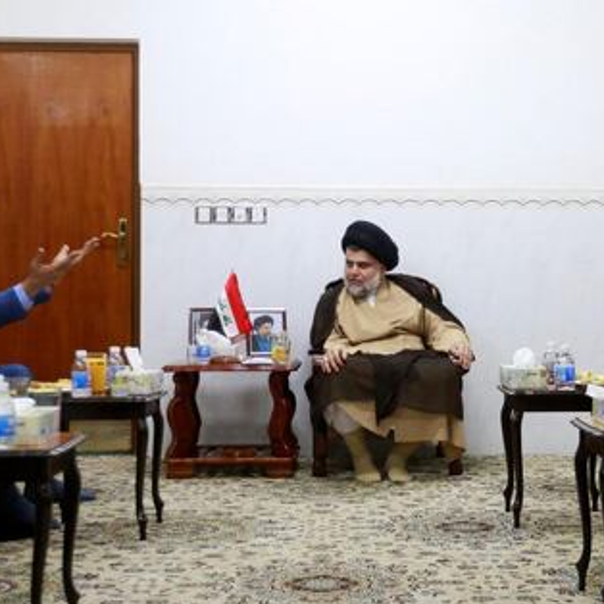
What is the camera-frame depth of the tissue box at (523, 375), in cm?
508.2
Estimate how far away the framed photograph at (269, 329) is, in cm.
691.8
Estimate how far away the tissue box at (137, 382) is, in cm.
484.4
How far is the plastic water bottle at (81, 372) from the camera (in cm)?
486.3
